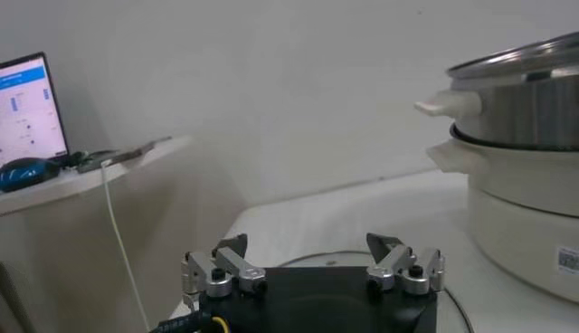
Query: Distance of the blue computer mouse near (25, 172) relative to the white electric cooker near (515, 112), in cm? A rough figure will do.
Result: 57
